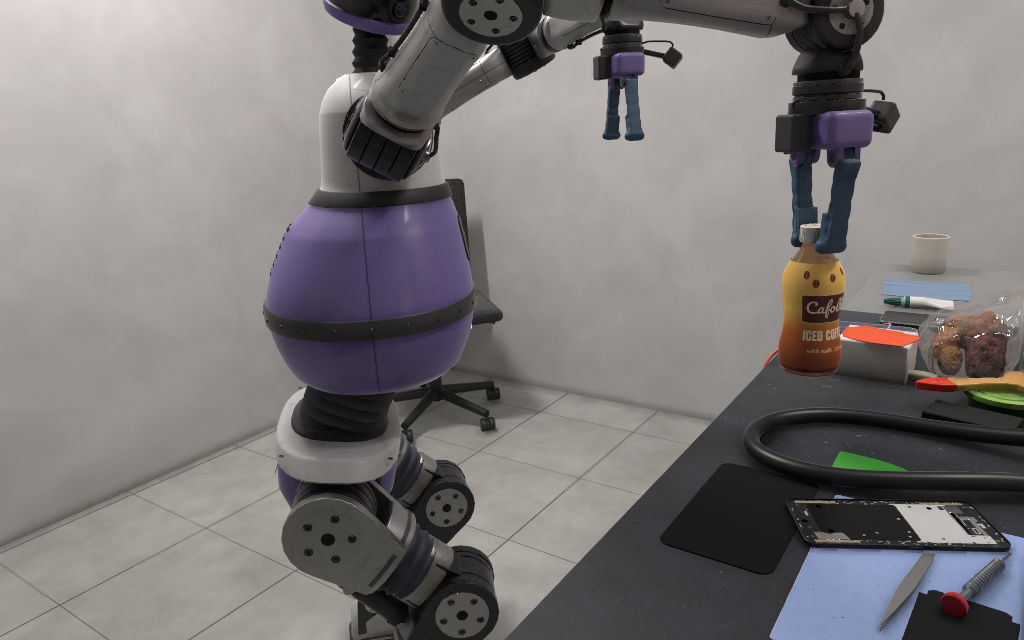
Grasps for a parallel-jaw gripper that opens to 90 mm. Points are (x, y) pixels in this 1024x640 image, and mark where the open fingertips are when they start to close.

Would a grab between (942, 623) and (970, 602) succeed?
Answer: Yes

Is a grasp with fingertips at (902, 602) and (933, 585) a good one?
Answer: No

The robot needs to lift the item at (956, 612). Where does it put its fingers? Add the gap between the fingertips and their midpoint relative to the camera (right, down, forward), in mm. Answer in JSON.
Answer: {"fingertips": [[916, 596], [993, 627]], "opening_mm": 48, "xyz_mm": [312, 206, 503]}

